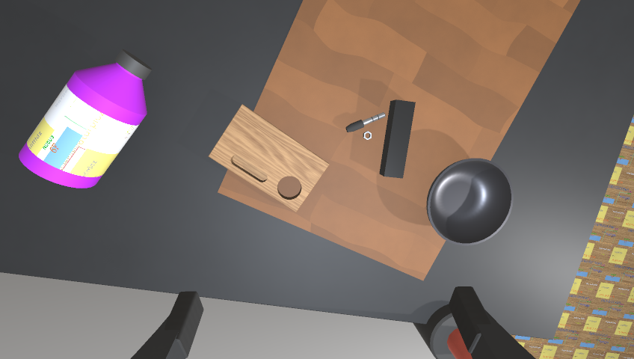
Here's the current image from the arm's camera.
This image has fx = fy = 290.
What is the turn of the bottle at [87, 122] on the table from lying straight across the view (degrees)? About 51°
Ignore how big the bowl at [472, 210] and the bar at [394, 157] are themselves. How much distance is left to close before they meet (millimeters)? About 36 millimeters
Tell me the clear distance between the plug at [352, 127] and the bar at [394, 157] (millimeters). About 5 millimeters
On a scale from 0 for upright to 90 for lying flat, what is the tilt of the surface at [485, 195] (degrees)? About 62°
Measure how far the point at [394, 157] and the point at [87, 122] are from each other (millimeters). About 322 millimeters
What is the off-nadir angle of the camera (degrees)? About 11°
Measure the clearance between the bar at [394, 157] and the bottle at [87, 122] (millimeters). About 269 millimeters
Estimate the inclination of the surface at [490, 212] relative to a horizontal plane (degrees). About 44°
